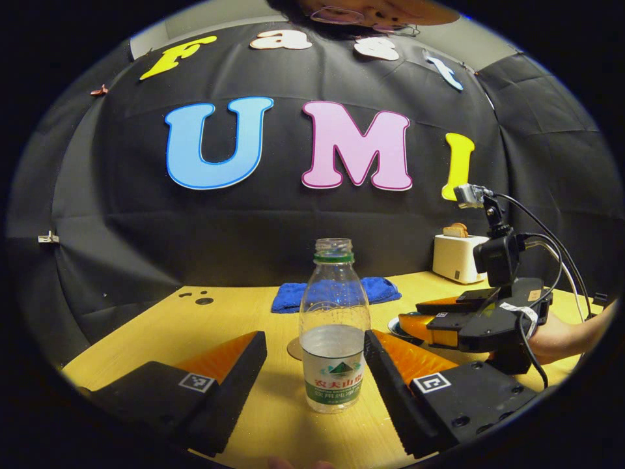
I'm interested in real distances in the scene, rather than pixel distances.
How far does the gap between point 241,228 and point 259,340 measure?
1.515 feet

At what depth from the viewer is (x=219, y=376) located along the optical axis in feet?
0.246

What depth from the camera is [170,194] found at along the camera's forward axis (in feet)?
1.582

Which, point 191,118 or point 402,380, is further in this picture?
point 191,118

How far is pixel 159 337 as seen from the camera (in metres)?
0.292

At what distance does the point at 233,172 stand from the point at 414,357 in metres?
0.551

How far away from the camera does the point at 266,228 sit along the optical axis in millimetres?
562

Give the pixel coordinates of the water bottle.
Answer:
[333, 326]

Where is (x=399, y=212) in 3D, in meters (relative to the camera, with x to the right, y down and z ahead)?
(0.276, -0.079, 0.618)

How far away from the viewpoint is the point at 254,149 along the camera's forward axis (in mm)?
490

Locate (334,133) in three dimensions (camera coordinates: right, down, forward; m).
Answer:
(0.062, -0.323, 0.520)

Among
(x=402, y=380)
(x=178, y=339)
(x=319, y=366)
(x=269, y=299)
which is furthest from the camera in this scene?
(x=269, y=299)

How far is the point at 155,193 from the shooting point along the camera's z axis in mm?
471

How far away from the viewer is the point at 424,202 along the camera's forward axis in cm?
62.1

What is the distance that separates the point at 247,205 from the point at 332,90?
18.87 inches

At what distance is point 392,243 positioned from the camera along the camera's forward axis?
0.639 metres

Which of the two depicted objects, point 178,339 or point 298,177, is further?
point 298,177

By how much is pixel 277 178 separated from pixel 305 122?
19.9cm
